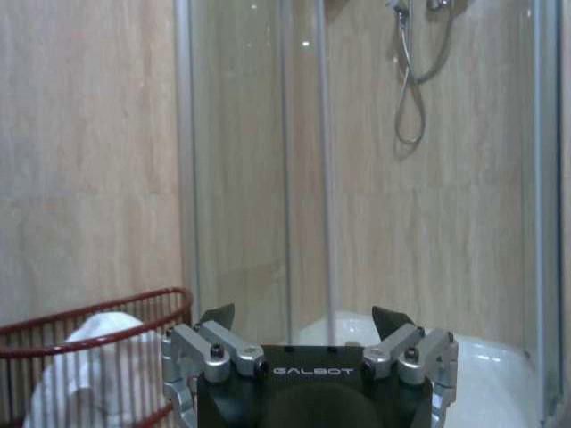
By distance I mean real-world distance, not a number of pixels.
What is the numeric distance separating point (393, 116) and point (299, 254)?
36.38 inches

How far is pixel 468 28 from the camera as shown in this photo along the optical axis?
1.145 metres

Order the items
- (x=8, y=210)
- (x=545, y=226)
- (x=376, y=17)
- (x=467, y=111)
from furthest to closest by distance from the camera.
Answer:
(x=376, y=17), (x=467, y=111), (x=545, y=226), (x=8, y=210)

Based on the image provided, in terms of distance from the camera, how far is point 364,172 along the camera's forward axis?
1.395m

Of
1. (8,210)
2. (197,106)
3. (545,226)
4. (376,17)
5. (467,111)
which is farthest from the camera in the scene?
(376,17)

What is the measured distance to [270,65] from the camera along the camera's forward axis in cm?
64.9

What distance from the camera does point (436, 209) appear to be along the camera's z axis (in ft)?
3.962

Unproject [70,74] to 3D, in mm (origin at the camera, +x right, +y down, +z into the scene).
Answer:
(-497, -245, 655)

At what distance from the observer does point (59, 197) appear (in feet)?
2.100

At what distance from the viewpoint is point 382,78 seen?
4.431 feet

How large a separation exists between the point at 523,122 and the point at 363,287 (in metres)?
0.781

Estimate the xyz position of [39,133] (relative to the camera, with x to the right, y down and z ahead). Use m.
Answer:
(-0.531, -0.136, 0.616)

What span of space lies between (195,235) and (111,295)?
0.234 meters

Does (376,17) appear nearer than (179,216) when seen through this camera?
No

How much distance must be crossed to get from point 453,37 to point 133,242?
130.5cm

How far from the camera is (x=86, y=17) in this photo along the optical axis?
0.679 metres

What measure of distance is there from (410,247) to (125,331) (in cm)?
111.5

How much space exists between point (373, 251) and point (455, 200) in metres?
0.383

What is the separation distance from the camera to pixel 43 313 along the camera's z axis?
61.8 cm

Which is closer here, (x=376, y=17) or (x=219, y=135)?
(x=219, y=135)

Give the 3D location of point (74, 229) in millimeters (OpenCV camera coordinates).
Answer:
(-491, 20, 661)

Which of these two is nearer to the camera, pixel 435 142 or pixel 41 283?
pixel 41 283

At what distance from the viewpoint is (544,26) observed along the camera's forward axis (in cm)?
63.3
